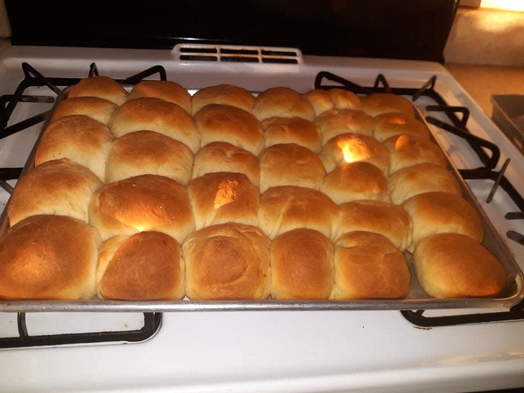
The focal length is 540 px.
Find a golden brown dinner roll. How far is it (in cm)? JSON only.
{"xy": [142, 207], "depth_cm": 47.5}
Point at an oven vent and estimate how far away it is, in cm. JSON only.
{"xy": [237, 53], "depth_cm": 70.7}
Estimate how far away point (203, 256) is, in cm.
45.9
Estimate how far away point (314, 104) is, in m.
0.639
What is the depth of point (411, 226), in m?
0.527
